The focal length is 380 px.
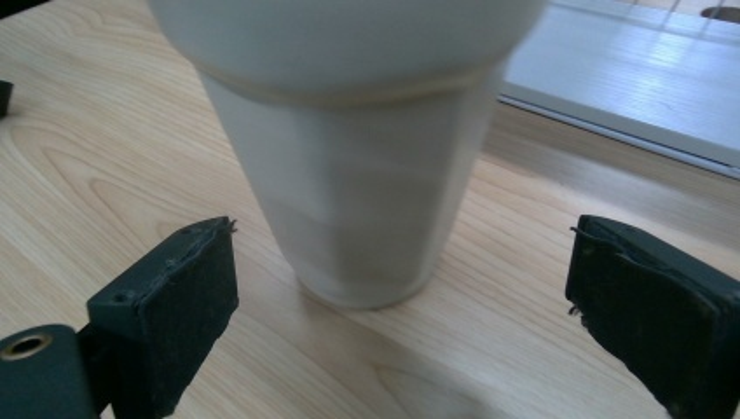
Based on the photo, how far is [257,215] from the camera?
193 millimetres

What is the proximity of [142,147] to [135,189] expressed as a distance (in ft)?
0.12

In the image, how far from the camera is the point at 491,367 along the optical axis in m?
0.14

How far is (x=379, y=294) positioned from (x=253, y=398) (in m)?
0.06

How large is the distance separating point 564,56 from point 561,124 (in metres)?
0.07

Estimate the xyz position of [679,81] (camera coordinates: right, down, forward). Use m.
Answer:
(0.193, -0.080, 0.235)

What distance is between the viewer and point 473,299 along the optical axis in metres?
0.16

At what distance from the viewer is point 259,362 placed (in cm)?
14.7

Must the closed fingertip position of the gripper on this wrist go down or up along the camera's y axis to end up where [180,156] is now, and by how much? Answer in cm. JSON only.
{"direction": "up", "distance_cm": 3.8}

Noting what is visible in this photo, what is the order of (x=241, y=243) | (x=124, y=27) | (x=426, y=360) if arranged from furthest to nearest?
(x=124, y=27) → (x=241, y=243) → (x=426, y=360)

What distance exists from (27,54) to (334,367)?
0.36 metres

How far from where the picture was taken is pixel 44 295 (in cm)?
17.0

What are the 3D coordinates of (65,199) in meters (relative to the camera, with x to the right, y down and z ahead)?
(-0.166, -0.005, 0.206)

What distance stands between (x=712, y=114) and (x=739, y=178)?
0.137 feet

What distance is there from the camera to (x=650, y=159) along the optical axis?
0.676 feet

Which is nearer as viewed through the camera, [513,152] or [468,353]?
[468,353]

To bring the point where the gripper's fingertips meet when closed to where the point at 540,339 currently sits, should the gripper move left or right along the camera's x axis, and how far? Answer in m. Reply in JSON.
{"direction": "right", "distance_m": 0.058}

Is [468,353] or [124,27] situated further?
[124,27]

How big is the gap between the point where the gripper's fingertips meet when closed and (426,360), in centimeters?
6.2

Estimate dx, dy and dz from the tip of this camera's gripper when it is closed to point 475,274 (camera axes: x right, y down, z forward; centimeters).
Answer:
(3.8, 2.2, 5.4)

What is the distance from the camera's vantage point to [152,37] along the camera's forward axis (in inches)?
12.52

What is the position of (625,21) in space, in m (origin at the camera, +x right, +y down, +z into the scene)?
(0.193, -0.141, 0.283)

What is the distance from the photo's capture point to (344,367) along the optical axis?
0.475 feet

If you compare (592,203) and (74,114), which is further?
(74,114)

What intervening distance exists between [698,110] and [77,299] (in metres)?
0.34

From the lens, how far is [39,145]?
0.24 meters

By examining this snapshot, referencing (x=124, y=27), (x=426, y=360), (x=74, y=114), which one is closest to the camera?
(x=426, y=360)
